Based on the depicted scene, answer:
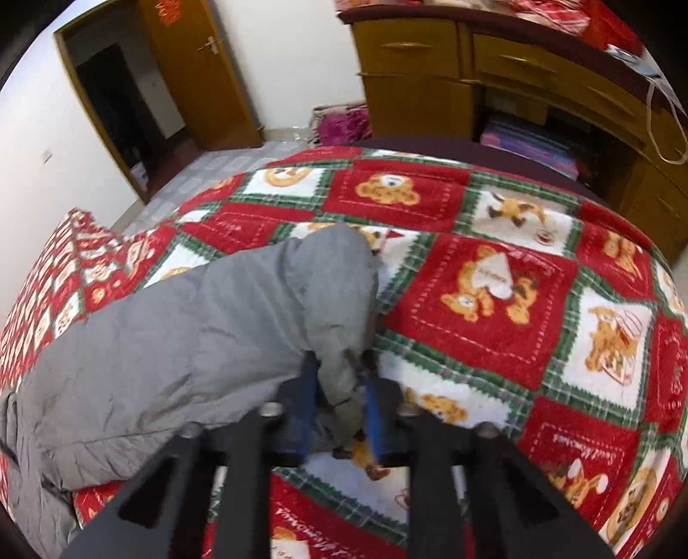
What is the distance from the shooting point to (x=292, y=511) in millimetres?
93

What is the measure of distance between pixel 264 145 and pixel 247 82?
55.2 centimetres

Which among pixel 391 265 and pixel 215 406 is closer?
pixel 215 406

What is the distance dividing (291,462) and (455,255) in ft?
0.456

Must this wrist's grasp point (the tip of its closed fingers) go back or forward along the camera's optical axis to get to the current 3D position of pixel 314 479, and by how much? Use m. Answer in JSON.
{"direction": "back", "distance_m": 0.028}

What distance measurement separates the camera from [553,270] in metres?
0.126

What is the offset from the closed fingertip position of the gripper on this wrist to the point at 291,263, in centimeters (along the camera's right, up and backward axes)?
(-2.6, 5.3, -1.5)

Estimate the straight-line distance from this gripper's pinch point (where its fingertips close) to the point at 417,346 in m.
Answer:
0.042

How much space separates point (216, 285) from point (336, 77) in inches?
57.51

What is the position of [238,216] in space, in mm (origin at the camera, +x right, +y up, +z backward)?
(-84, 66, -209)

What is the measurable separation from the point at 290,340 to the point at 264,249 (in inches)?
2.58

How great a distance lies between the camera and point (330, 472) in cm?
10.3

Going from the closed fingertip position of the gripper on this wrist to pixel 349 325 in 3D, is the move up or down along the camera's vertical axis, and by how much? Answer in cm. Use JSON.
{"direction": "up", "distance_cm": 2.3}

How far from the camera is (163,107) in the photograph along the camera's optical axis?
8.071ft

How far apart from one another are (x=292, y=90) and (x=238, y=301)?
1718 mm

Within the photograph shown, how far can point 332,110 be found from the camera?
956 mm

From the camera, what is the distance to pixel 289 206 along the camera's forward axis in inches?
7.99

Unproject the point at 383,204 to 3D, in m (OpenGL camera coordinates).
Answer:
(0.034, 0.065, -0.181)

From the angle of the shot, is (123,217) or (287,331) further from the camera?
(123,217)

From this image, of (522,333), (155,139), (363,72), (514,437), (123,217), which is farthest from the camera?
(155,139)

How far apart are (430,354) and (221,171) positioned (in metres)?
2.066

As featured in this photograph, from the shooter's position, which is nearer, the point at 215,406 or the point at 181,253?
the point at 215,406

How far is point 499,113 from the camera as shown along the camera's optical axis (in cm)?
62.0

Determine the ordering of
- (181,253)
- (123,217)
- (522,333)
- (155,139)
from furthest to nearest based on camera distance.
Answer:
(155,139), (123,217), (181,253), (522,333)

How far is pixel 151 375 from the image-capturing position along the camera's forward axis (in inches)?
5.00

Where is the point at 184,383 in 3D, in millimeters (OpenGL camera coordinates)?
(-82, -48, -120)

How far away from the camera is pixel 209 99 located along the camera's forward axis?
150.8cm
